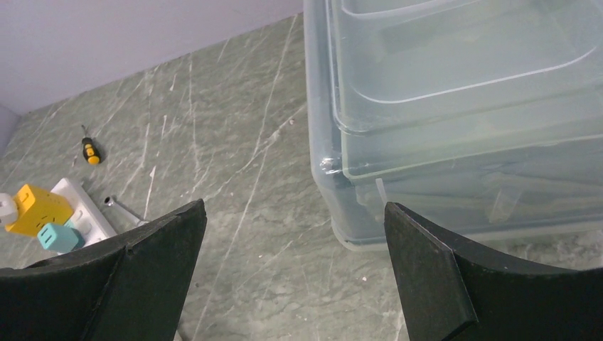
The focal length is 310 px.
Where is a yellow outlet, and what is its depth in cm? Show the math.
Location: (43, 207)
Edges: (34, 236), (47, 191)
Size in pixels = sqrt((47 - 34)^2 + (236 - 191)^2) = 47 px
Actual size: about 7.2 cm
Distance = focal length * actual size / size in pixels = 310 * 7.2 / 47 = 47.5 cm
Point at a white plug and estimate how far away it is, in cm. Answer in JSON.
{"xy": [9, 213], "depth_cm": 44.7}
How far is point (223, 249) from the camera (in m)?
0.417
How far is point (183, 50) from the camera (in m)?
0.660
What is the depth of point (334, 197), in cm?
18.8
